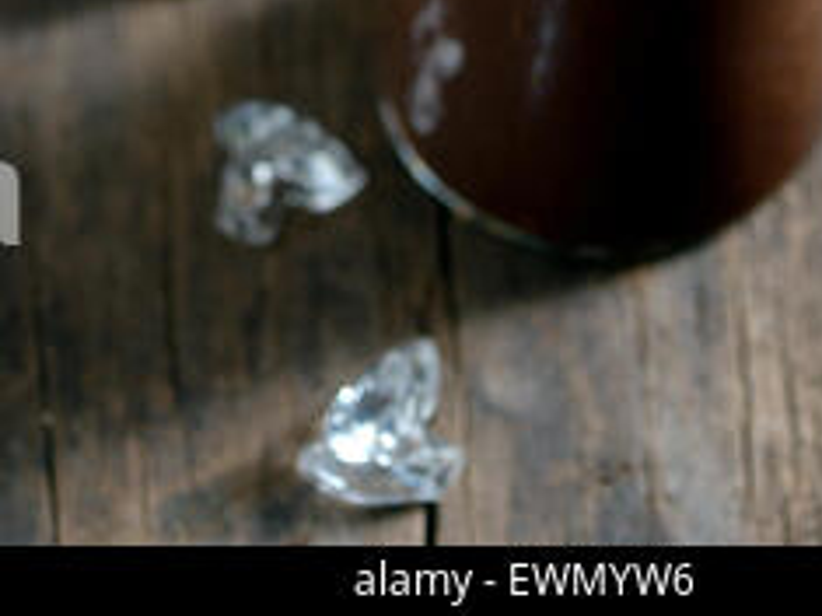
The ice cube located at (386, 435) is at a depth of 22.3 inches.
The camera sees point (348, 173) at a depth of 23.4 inches.
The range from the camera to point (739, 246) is 23.3 inches.
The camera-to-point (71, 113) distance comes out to 23.6 inches.
